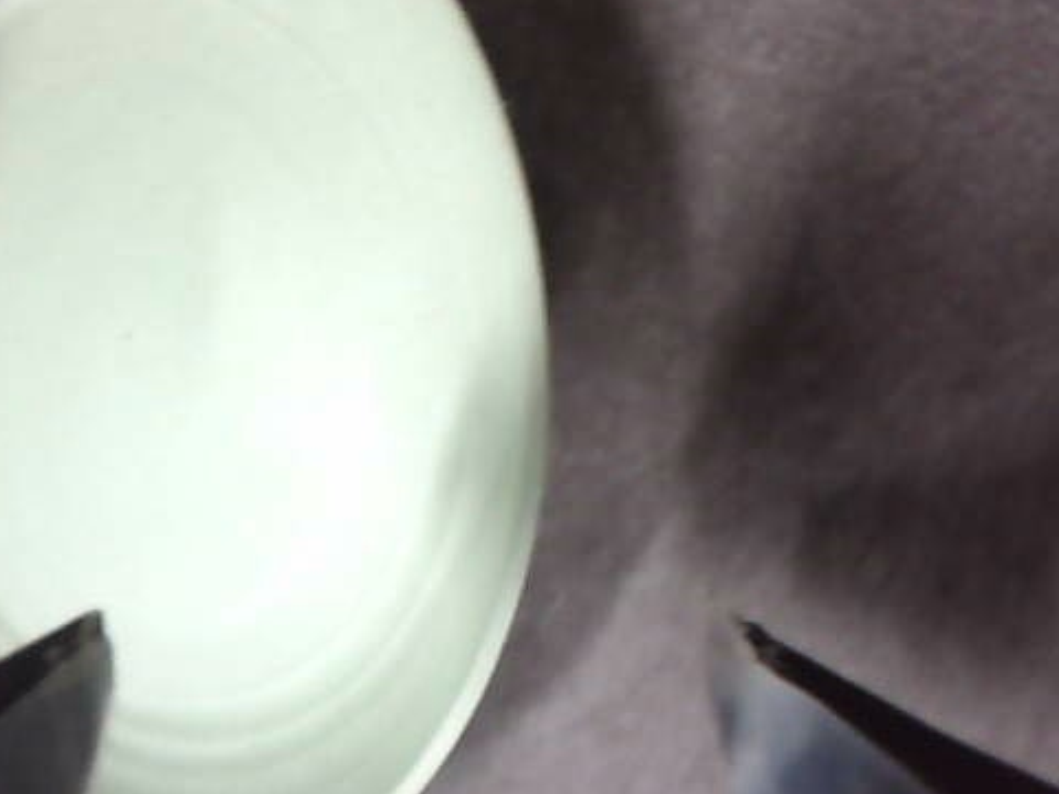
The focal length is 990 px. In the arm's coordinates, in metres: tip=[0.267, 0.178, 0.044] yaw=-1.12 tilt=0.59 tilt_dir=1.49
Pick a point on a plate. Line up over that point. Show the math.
Plate: pixel (139, 300)
Spot straight below the gripper: (475, 606)
Offset right in the picture ≈ -0.077 m
Offset up in the picture ≈ 0.048 m
Picture right, in the arm's axes = (cos(yaw), sin(yaw)) = (cos(-1.12), sin(-1.12)) = (0.436, -0.900)
Picture up, in the arm's axes = (-sin(yaw), cos(yaw)) = (0.900, 0.436)
Move = offset right × picture right + offset up × picture up = -0.077 × (0.436, -0.900) + 0.048 × (0.900, 0.436) = (0.010, 0.090) m
Goal = tip + move = (0.267, 0.178) + (0.010, 0.090) = (0.277, 0.268) m
Length of the move = √(0.010² + 0.090²) = 0.091 m
Already lined up (within 0.02 m)? 0.091 ≥ 0.02, so no
